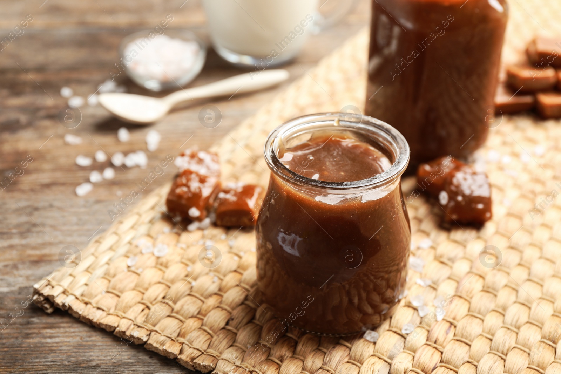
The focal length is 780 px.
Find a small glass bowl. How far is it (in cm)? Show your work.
Pixel: (164, 74)
Edges: (120, 59), (203, 62)
Size in the image = sqrt((203 - 120)**2 + (62 - 59)**2) = 83 px
Physical size ~ 5.7 cm
Distance = focal length * physical size / size in the image = 780 * 5.7 / 83 = 53.6 cm
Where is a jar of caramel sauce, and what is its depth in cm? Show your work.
Pixel: (332, 222)
Edges: (328, 333), (339, 113)
Size in the image = sqrt((339 - 328)**2 + (333 - 113)**2) = 220 px
Physical size ~ 10.1 cm
Distance = focal length * physical size / size in the image = 780 * 10.1 / 220 = 35.8 cm
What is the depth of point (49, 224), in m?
0.434
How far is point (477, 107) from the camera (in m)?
0.450
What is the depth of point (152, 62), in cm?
54.2
